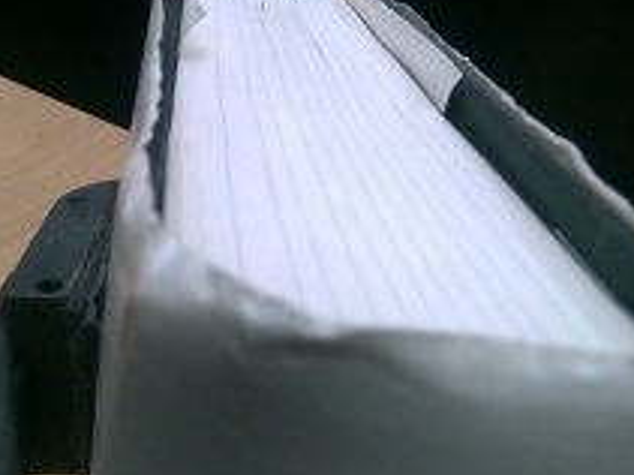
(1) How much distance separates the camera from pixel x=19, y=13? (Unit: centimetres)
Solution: 125.1
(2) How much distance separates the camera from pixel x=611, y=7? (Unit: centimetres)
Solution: 86.1
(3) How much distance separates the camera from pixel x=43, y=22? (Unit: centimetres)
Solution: 123.1
